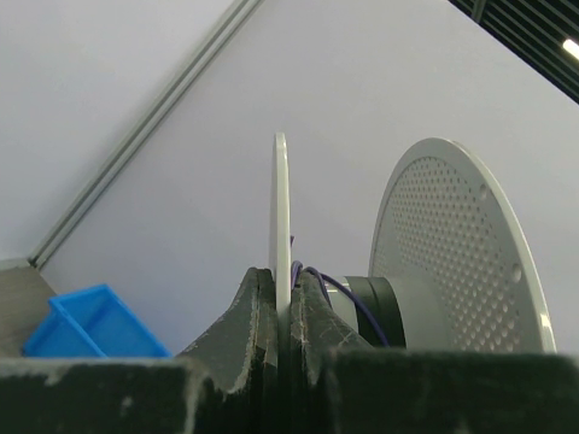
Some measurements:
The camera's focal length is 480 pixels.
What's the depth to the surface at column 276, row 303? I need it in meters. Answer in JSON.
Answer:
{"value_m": 0.112}
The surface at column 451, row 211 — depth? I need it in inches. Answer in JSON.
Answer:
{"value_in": 7.0}
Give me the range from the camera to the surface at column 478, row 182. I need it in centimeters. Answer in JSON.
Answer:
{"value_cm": 16.0}
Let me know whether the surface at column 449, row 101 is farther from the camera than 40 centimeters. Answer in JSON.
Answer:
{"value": true}
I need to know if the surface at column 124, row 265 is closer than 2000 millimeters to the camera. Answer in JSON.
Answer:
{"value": true}
